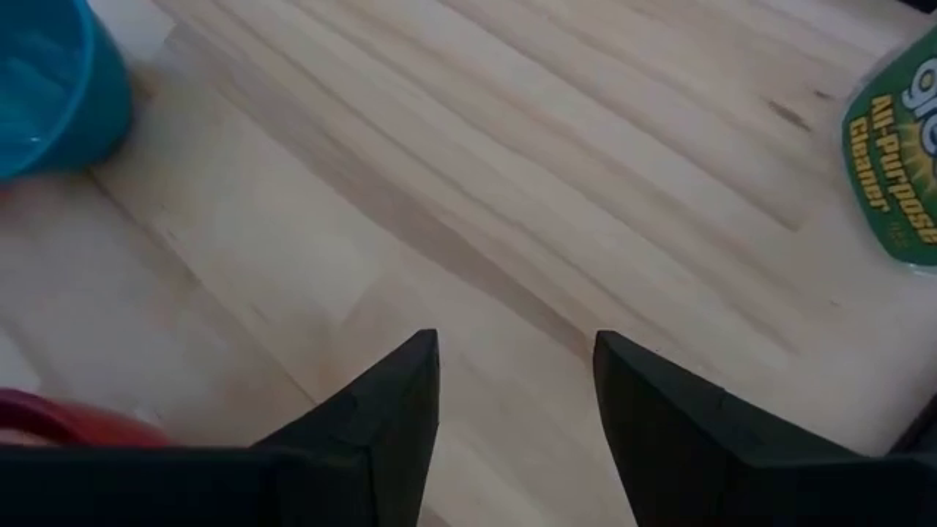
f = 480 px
Seen from the wrist camera, the green label seen at (889, 123) is offset from the fingertips by 173 mm right.
The up/down offset of the green label seen at (889, 123) from the tool axis, in the gripper frame, is 41 mm up.
Along the camera's viewing axis, the green label seen at (889, 123) is 207 mm out.
